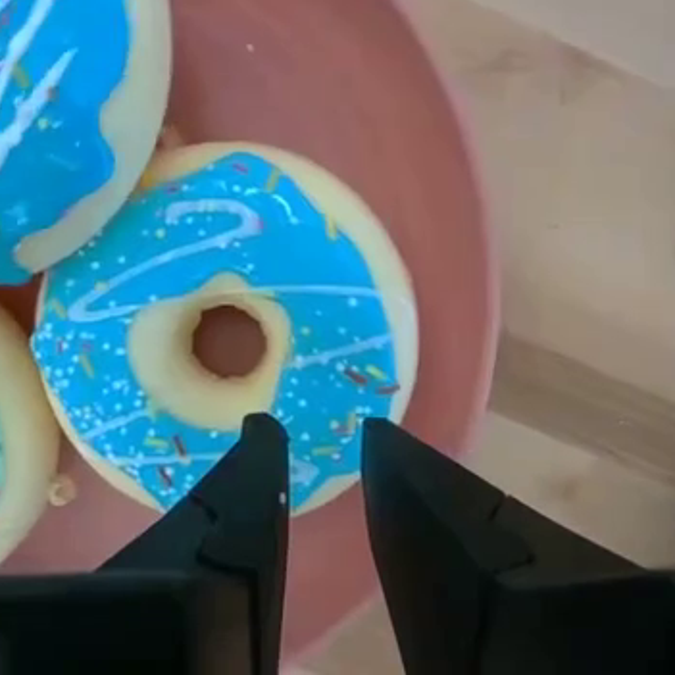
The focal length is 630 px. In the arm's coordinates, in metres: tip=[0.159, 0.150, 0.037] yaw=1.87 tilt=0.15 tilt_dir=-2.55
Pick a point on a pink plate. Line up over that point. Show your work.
Pink plate: pixel (420, 156)
Spot straight below the gripper: (324, 430)
Gap right in the picture ≈ 0.020 m
Gap up in the picture ≈ 0.049 m
Picture right, in the arm's axes = (cos(yaw), sin(yaw)) = (cos(1.87), sin(1.87)) = (-0.295, 0.956)
Picture up, in the arm's axes = (-sin(yaw), cos(yaw)) = (-0.956, -0.295)
Move = gap right × picture right + gap up × picture up = 0.020 × (-0.295, 0.956) + 0.049 × (-0.956, -0.295) = (-0.053, 0.005) m
Target = tip + move = (0.159, 0.150) + (-0.053, 0.005) = (0.106, 0.155) m
Distance to move = √((-0.053)² + 0.005²) = 0.053 m
Lined up before the move (within 0.02 m)? 0.053 ≥ 0.02, so no
